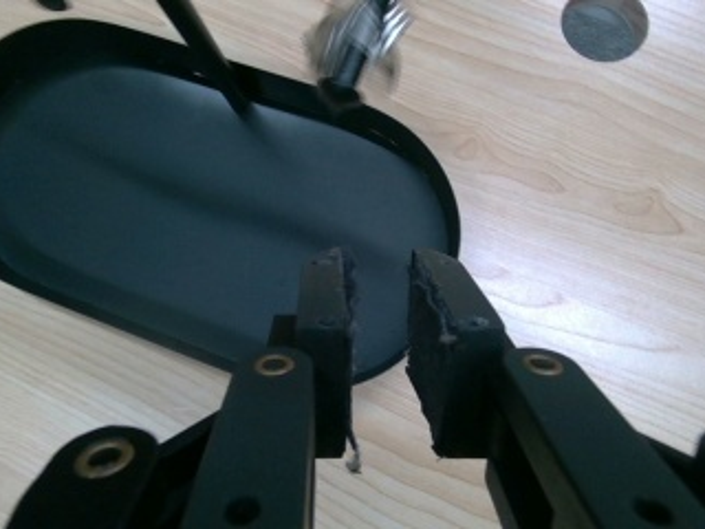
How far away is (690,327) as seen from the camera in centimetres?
25.3

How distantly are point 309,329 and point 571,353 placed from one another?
0.706 ft

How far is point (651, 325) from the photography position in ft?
0.83

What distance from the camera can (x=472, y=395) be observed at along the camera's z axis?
8.0 centimetres

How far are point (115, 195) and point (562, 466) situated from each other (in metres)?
0.28

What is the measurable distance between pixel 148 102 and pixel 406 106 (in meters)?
0.15

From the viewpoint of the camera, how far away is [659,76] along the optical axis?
0.27 meters

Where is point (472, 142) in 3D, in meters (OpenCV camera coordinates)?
(0.067, -0.068, 0.269)

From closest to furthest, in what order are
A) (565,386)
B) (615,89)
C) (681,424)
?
(565,386)
(681,424)
(615,89)

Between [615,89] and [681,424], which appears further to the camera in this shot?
[615,89]

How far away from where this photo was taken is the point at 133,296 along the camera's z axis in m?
0.26

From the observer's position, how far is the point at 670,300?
0.836 ft

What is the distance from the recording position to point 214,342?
0.851 ft

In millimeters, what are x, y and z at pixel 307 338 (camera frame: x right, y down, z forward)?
(-8, 12, 79)

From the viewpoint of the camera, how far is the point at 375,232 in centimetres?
26.4

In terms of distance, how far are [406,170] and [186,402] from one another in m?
0.17
